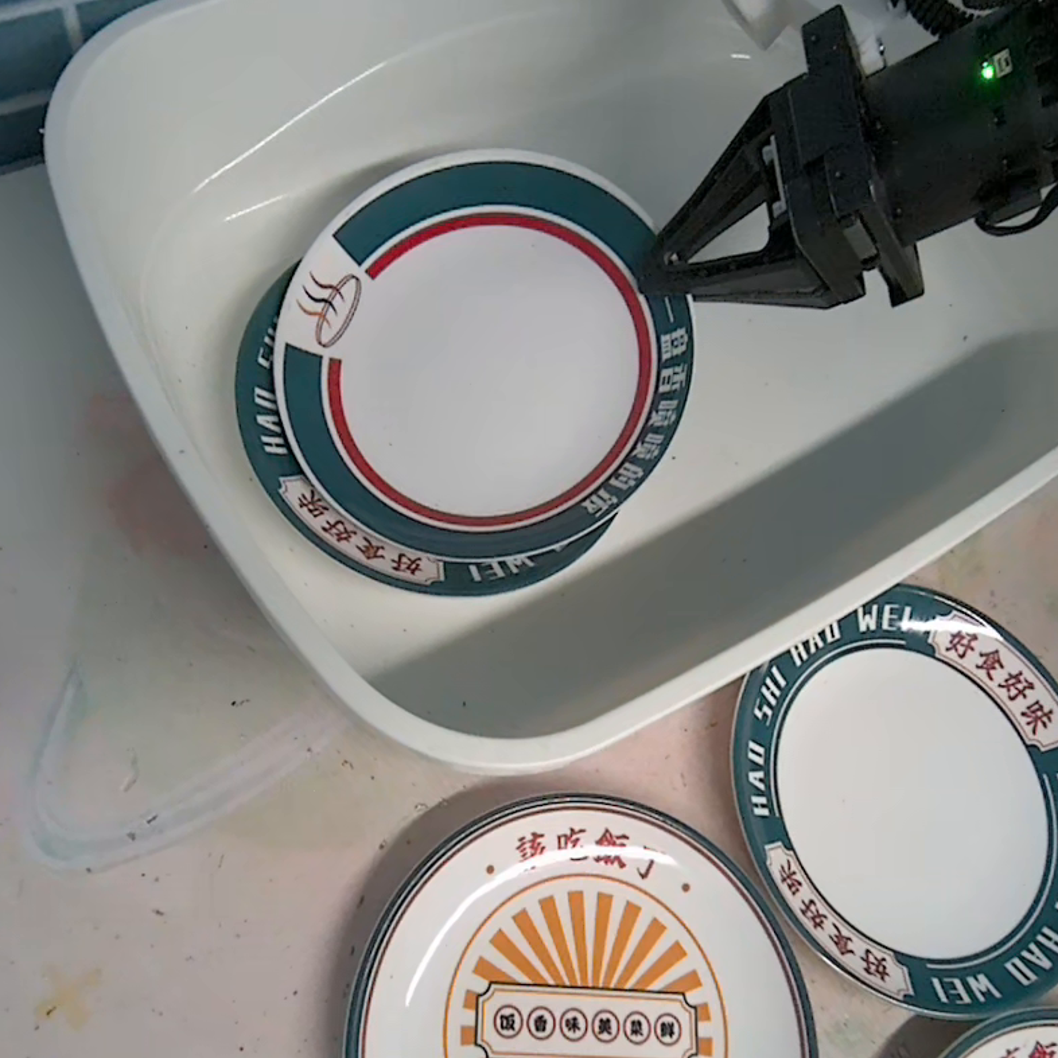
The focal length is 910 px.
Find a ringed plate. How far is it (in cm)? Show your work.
Pixel: (482, 358)
Opposite edges: (424, 552), (545, 157)
Span in the image = sqrt((545 - 424)**2 + (552 - 157)**2) = 413 px
Real span ~ 17.8 cm
Distance = focal length * real span / span in the image = 910 * 17.8 / 413 = 39.2 cm
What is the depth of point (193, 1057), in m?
0.323
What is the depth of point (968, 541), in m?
0.461
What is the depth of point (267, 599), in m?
0.287
